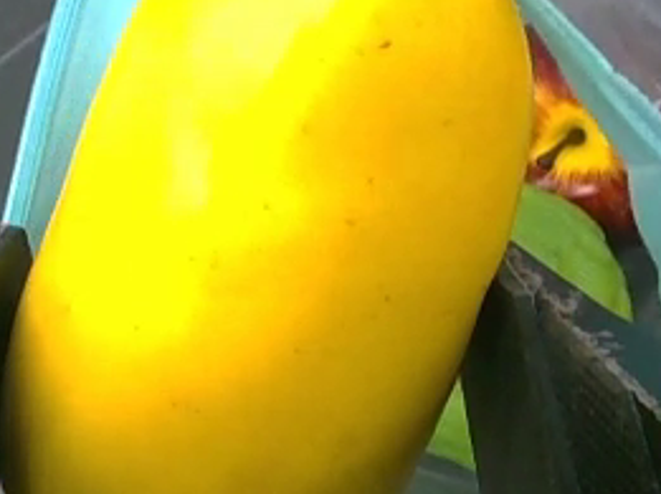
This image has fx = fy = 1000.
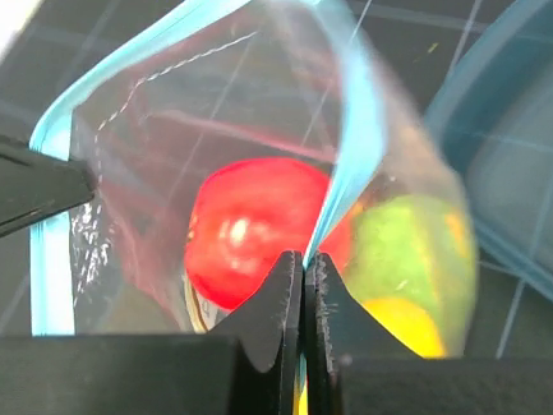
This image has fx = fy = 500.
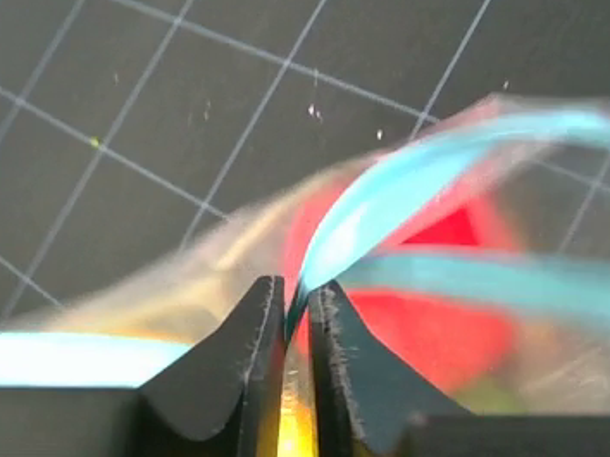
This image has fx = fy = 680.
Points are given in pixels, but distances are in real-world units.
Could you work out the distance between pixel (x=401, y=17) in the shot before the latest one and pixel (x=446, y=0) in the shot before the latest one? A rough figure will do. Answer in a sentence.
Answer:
The real-world distance between pixel (x=401, y=17) in the shot before the latest one and pixel (x=446, y=0) in the shot before the latest one is approximately 2 in.
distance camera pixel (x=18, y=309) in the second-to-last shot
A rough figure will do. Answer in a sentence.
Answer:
Seen from the camera, pixel (x=18, y=309) in the second-to-last shot lies at a depth of 19 in.
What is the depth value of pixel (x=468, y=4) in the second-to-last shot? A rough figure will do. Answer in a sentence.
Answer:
From the look of it, pixel (x=468, y=4) in the second-to-last shot is 18 in from the camera.
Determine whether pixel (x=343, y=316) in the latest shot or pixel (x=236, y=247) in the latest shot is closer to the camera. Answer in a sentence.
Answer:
Of pixel (x=343, y=316) in the latest shot and pixel (x=236, y=247) in the latest shot, nearest the camera position is pixel (x=343, y=316) in the latest shot.
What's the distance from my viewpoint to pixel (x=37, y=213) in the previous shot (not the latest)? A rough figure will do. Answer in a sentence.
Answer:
From the look of it, pixel (x=37, y=213) in the previous shot (not the latest) is 7 in from the camera.
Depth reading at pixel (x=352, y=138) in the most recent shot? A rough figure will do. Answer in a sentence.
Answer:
From the look of it, pixel (x=352, y=138) in the most recent shot is 16 in from the camera.
